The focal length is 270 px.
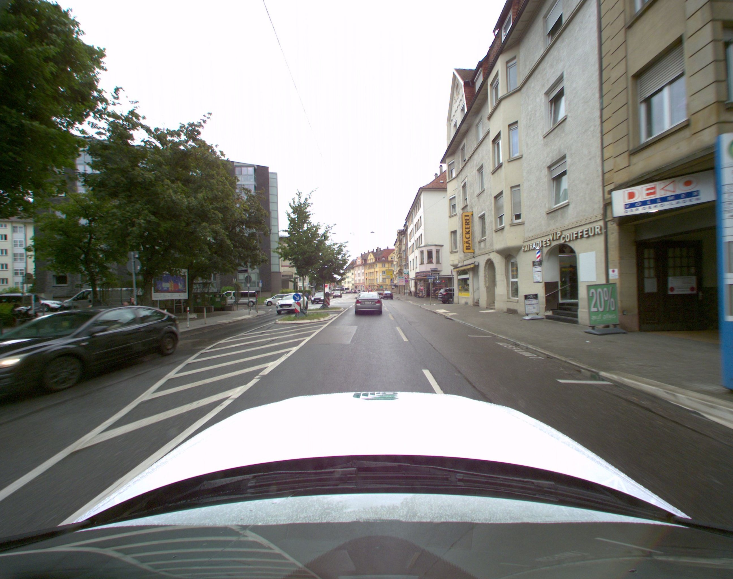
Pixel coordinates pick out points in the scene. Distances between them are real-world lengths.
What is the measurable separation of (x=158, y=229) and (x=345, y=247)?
10.9 metres

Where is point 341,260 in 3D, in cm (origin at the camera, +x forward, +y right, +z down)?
(1959, -213, -196)

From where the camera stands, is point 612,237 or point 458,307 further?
point 458,307

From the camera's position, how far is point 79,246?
20.2 metres

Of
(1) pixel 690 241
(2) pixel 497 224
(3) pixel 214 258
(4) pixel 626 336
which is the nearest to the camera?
(4) pixel 626 336

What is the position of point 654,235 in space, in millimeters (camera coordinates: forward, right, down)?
(7848, 8106, -1482)

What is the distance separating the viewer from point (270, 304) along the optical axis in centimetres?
3517

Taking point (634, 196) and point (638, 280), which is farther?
point (638, 280)

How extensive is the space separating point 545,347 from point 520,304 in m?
7.63

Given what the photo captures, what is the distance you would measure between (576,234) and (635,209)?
3.24 metres

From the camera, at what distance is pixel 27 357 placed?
468 cm

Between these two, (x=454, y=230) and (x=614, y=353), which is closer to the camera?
(x=614, y=353)

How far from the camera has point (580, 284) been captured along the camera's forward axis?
32.8 ft

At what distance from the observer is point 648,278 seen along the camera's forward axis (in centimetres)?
843

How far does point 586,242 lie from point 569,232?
96 cm

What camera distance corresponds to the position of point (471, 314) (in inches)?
609

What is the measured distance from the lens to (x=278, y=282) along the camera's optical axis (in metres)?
46.5

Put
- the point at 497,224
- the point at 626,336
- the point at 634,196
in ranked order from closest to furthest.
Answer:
1. the point at 634,196
2. the point at 626,336
3. the point at 497,224

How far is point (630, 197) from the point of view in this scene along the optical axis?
22.8 ft

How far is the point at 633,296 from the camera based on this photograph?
842 centimetres

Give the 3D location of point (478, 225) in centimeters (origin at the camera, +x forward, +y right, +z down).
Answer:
(1945, 754, -439)

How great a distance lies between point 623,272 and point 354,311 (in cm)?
1391

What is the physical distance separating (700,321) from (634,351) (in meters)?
4.50
